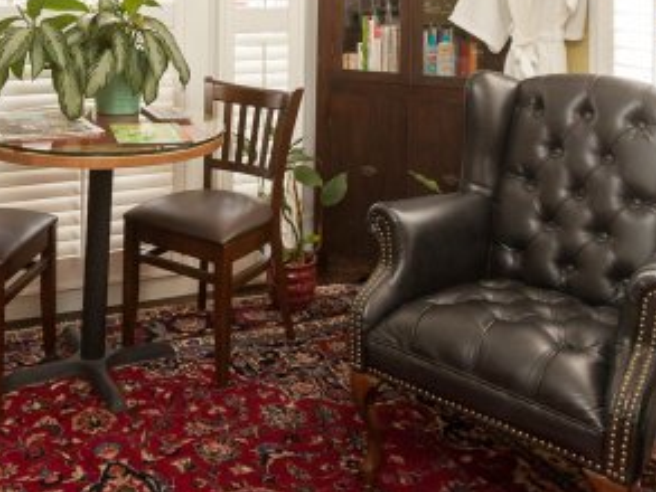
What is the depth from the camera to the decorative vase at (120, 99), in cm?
356.6
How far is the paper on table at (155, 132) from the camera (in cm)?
334.6
